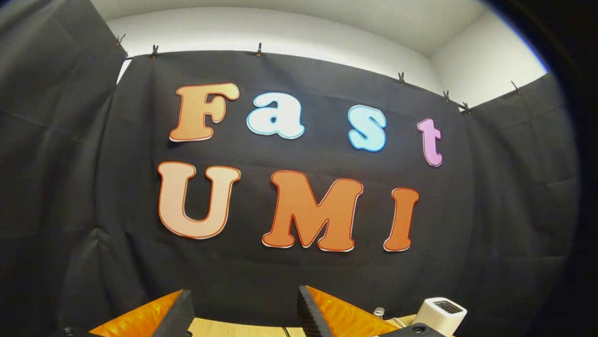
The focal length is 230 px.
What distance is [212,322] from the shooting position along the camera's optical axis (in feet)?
1.923

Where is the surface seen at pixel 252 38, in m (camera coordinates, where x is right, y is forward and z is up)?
(-0.213, 1.126, 0.892)

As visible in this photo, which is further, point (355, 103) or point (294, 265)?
point (355, 103)

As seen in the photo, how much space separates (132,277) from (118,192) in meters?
0.395

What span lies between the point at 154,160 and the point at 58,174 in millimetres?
389

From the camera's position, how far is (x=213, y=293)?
65.8cm

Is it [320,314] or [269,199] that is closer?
[320,314]

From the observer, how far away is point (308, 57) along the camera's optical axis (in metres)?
1.116

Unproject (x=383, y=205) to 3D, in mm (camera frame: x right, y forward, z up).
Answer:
(350, 853, -156)

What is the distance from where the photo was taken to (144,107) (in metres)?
0.771

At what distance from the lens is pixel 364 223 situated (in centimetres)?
81.8

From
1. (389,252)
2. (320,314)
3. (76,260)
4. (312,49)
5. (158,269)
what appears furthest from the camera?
(312,49)

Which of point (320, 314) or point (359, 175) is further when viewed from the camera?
point (359, 175)

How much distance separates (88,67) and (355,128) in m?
1.139

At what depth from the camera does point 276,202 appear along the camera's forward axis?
77.3 centimetres

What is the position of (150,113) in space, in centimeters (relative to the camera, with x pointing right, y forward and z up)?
(-61.1, 77.7, 28.9)

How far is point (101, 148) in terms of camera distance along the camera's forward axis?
60.3cm

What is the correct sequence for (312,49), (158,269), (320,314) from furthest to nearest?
(312,49) > (158,269) > (320,314)

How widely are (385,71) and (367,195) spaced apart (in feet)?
3.101

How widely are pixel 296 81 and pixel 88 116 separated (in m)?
0.879

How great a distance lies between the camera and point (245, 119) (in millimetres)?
841

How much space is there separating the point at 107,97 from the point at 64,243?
691 millimetres

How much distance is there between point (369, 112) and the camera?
96.6cm
